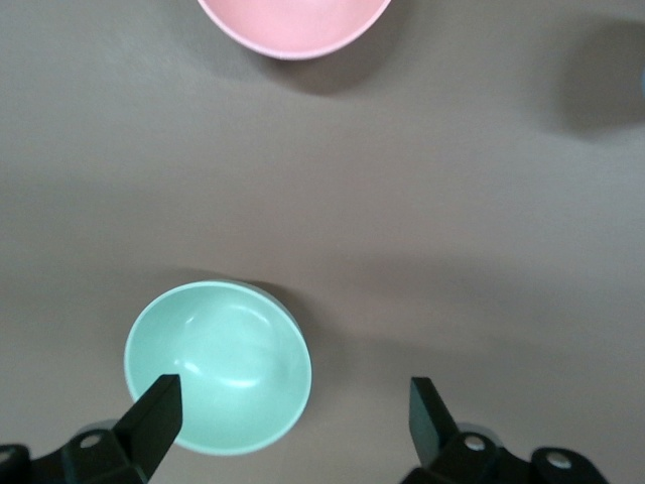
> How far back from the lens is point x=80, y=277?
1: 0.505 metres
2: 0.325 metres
2
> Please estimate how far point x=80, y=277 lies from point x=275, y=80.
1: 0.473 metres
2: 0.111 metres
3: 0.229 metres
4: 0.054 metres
3
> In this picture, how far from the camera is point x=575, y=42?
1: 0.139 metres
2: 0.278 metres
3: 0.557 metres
2
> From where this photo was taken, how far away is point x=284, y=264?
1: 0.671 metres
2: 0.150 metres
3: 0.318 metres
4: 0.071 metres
3
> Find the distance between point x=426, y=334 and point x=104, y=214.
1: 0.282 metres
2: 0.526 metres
1
